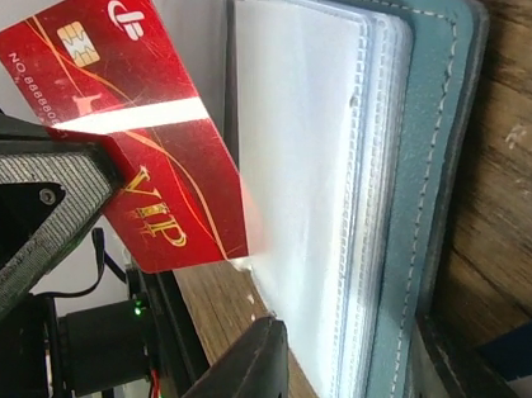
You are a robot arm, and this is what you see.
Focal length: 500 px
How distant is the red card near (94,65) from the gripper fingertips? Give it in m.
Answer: 0.099 m
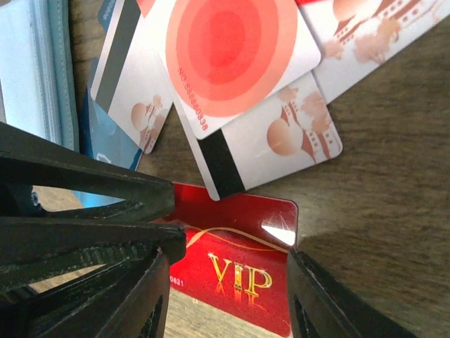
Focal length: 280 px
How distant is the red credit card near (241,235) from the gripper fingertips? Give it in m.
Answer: 0.016 m
